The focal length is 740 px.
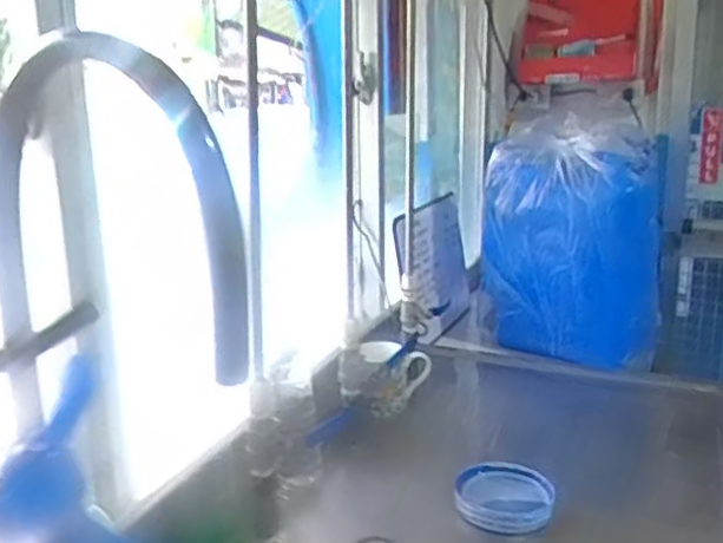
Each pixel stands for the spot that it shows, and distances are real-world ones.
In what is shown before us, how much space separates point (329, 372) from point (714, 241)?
45.44 inches

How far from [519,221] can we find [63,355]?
3.076 feet

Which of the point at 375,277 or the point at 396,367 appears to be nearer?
the point at 396,367

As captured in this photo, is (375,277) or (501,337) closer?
(375,277)

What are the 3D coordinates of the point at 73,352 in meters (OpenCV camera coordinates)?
(-0.304, 0.085, 0.781)

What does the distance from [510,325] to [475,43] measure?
0.727 metres

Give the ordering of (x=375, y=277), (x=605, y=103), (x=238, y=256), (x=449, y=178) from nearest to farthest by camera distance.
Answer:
1. (x=238, y=256)
2. (x=375, y=277)
3. (x=449, y=178)
4. (x=605, y=103)

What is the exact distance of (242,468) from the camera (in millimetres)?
817

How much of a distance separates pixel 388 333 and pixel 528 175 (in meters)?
0.418

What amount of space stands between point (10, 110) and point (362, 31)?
94.1cm

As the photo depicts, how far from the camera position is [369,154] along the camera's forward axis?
1.370 m

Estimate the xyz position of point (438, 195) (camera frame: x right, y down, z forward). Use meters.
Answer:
(0.177, -0.176, 1.706)

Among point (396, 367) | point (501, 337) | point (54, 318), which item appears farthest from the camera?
point (501, 337)

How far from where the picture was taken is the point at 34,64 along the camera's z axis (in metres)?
0.419

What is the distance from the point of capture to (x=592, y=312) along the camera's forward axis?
1.381 meters

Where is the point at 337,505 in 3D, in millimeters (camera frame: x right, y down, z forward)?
(-32, 322, 1014)

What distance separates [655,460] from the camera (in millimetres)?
1009

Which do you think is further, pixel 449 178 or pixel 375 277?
pixel 449 178

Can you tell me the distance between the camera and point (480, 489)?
93.3 cm

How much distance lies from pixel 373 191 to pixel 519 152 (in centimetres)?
32.4

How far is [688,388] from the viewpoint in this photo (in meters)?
1.236

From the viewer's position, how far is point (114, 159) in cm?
83.1

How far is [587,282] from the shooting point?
137.2 centimetres
